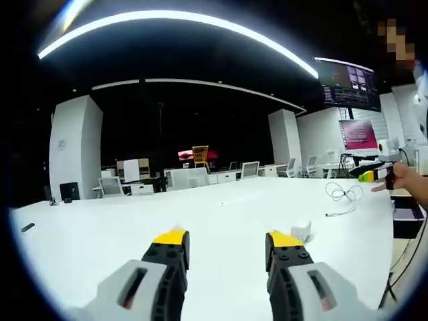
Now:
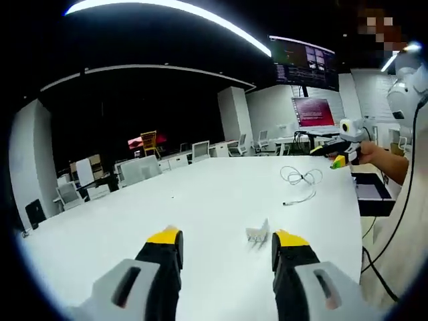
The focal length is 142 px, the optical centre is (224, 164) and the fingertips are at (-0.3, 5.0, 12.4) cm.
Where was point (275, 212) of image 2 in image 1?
[317, 221]
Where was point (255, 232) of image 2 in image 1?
[298, 231]
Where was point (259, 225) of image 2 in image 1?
[303, 225]
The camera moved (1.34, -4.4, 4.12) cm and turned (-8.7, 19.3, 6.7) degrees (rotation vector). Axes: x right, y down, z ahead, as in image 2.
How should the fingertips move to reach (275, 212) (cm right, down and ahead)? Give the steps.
In image 1: (317, 221)
Lens distortion: too large to triangulate
Depth by eye ≈ 31.7 cm
Right of the camera ≈ 12.7 cm
Down from the camera ≈ 11.8 cm
Offset = (right, down, depth) - fingertips = (12.7, 11.8, 31.7) - (-0.3, 5.0, 12.4) = (13.0, 6.8, 19.3) cm
If I closed now, would that point be between the fingertips? no
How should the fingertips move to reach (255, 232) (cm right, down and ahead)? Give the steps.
In image 1: (298, 231)
Lens distortion: too large to triangulate
Depth by eye ≈ 23.0 cm
Right of the camera ≈ 5.6 cm
Down from the camera ≈ 12.1 cm
Offset = (right, down, depth) - fingertips = (5.6, 12.1, 23.0) - (-0.3, 5.0, 12.4) = (5.9, 7.1, 10.6) cm
If I closed now, would that point be between the fingertips? no
